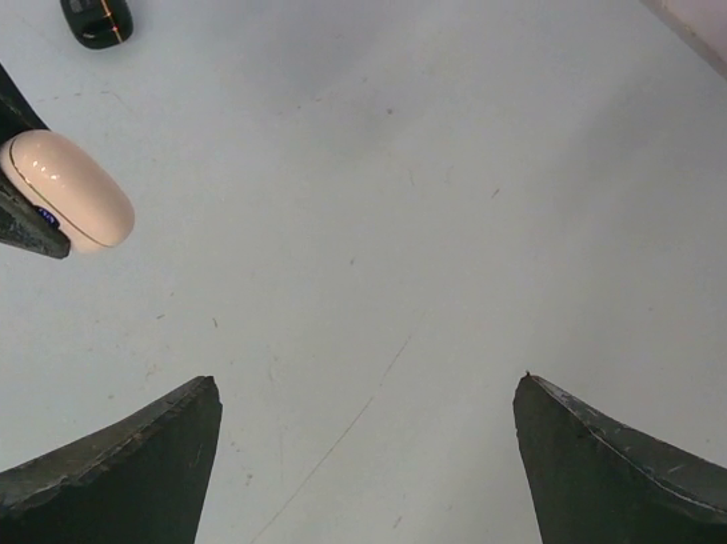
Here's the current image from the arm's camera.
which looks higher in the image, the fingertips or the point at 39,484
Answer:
the fingertips
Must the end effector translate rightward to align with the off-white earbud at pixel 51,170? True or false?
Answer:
false
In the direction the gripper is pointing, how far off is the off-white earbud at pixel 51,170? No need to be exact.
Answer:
approximately 10cm
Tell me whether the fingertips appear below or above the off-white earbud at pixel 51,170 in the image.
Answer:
below
